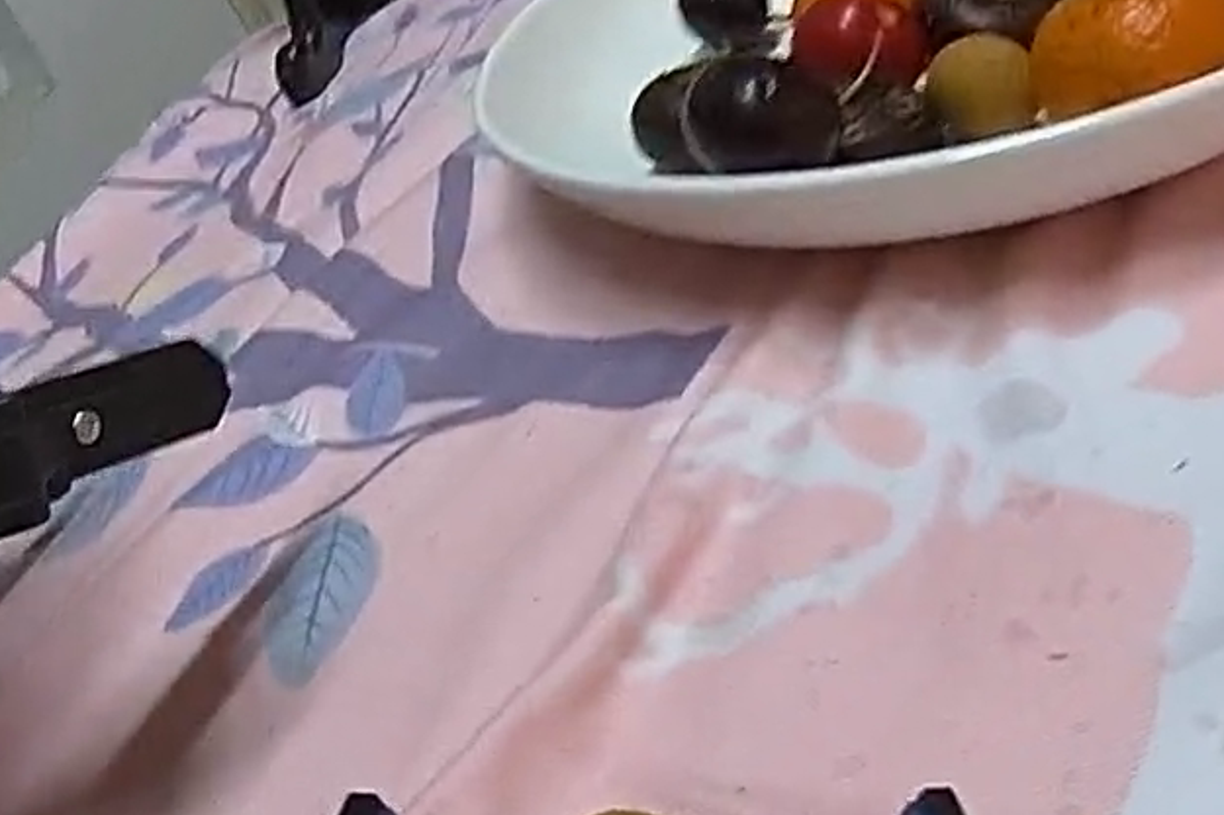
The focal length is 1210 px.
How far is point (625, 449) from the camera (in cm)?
23.8
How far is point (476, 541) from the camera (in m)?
0.236
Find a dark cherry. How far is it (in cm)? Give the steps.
Position in the image: (753, 118)
Endpoints: (682, 113), (841, 113)
Size in the image = 841 - 682 = 159 px
Real size: about 3.1 cm
Depth = focal length * real size / size in the image = 1210 * 3.1 / 159 = 23.6 cm
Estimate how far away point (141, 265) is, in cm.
45.1
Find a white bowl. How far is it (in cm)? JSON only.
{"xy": [557, 91], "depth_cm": 32.9}
